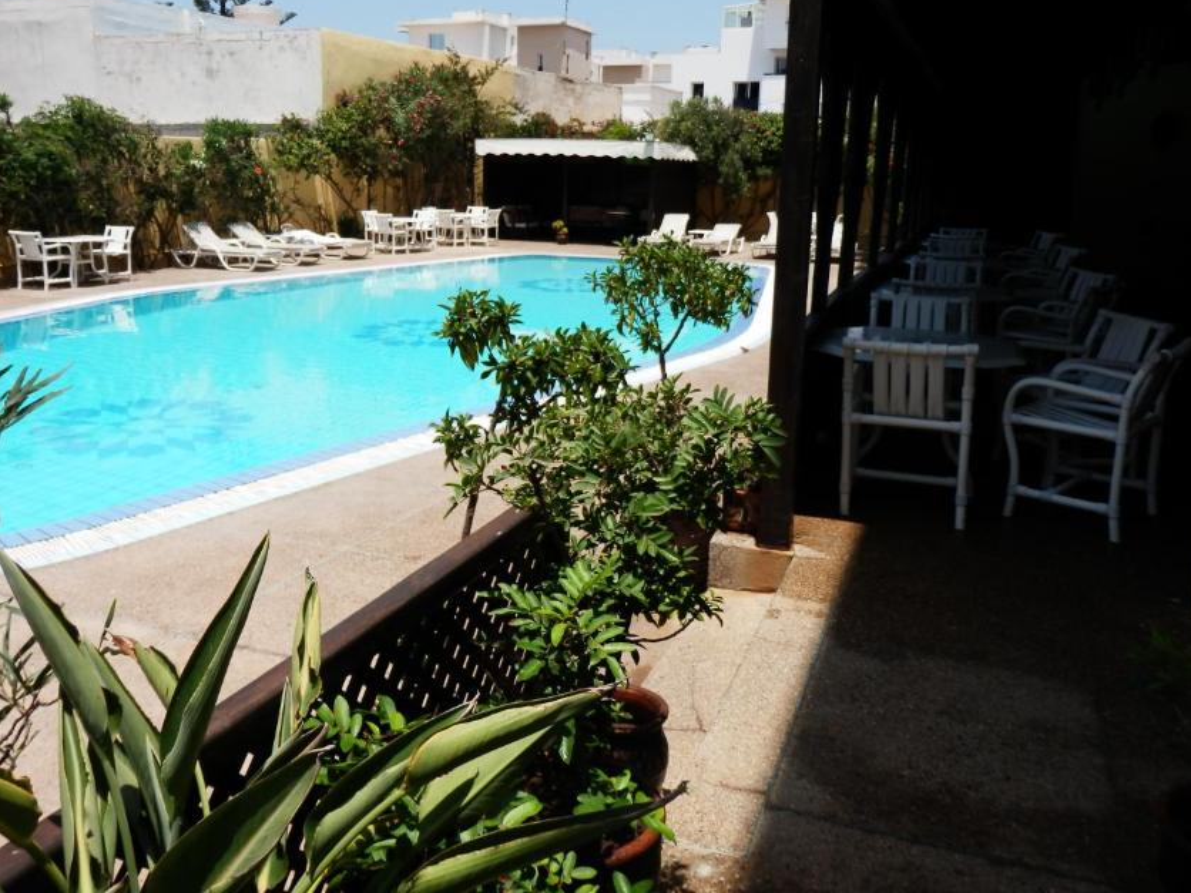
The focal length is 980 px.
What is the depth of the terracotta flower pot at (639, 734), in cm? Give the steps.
Edge pixels: (641, 686), (641, 789)
Actual size ~ 24.2 cm
Apparent size = 789 - 686 = 103 px
Depth = focal length * actual size / apparent size = 980 * 24.2 / 103 = 230.3 cm
